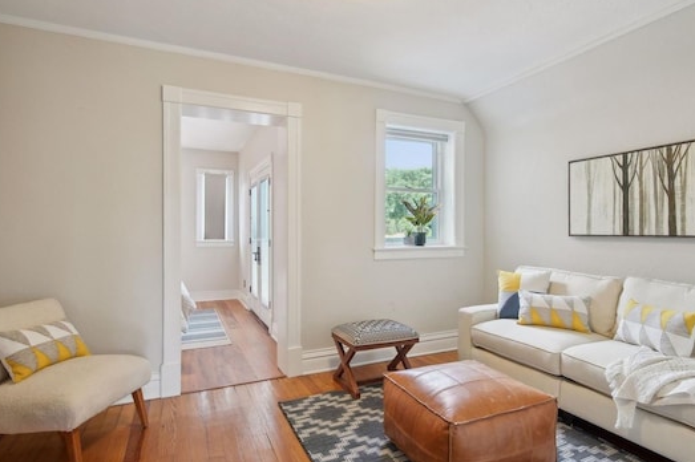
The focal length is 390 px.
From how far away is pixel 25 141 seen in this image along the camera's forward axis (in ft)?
8.78

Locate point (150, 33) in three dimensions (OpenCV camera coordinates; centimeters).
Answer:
(-138, -138, 283)

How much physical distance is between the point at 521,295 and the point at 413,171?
1700 mm

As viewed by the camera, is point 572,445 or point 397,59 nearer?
point 572,445

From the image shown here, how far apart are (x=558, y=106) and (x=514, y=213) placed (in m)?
1.05

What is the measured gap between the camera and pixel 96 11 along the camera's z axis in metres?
2.55

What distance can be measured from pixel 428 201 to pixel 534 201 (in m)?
1.06

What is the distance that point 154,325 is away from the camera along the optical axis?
2.93 meters

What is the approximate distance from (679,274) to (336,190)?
2.64 m

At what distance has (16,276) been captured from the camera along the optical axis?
8.62 feet

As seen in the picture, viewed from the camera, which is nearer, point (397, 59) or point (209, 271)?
point (397, 59)

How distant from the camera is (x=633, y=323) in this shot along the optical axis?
236 cm

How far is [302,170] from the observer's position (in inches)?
133

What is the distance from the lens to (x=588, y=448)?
211 cm

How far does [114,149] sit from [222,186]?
4.39 meters

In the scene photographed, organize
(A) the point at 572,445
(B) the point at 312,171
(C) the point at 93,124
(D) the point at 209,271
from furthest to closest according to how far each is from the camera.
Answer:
(D) the point at 209,271, (B) the point at 312,171, (C) the point at 93,124, (A) the point at 572,445

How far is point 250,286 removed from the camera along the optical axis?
20.3 feet

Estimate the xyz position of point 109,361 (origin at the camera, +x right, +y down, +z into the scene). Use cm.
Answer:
(-139, 77, 232)

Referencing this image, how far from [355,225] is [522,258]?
1.70 metres

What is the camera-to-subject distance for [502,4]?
7.74 ft

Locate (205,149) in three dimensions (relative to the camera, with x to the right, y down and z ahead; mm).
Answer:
(-2470, -1418, 6931)

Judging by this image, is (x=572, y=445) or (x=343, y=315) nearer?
(x=572, y=445)

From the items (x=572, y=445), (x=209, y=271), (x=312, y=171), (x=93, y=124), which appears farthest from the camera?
(x=209, y=271)
